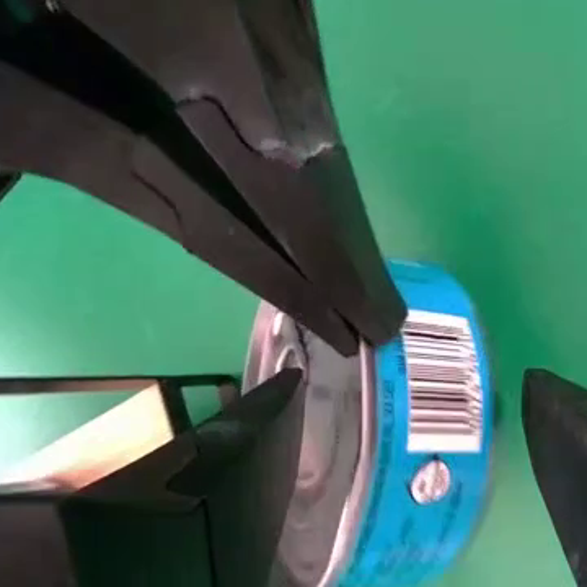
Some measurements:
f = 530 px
[request] Turning the picture 90 degrees clockwise into portrait, which half would hold the blue-labelled tin near x=395, y=447, the bottom or top?
[reply] bottom
[request] If the image were flipped top to bottom before planning, on which side, left or right, would the barcode appear?
[reply] right
[request] Which way should the barcode slide to get closer to the centre of the photo, left or right?
[reply] left
